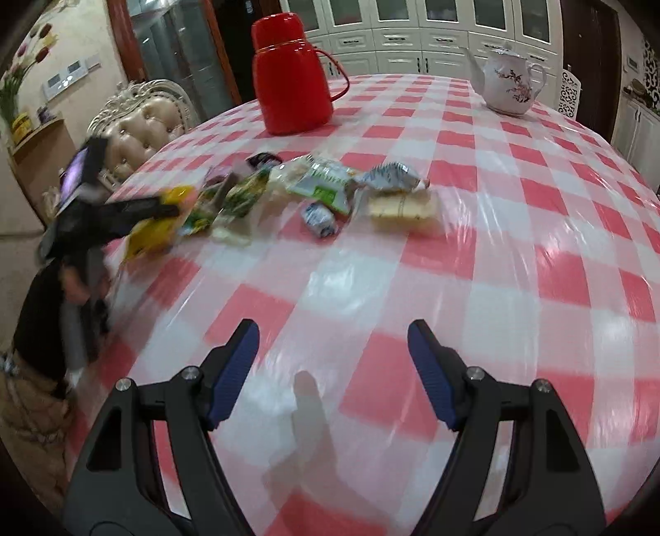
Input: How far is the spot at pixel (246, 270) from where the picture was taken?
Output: 205 millimeters
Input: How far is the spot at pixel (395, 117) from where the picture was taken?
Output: 391 millimeters
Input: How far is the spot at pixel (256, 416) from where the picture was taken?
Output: 124 millimeters
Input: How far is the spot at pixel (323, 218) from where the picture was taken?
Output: 207 millimeters
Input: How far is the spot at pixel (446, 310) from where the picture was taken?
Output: 149 millimeters
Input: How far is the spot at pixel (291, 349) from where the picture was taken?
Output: 151 millimeters
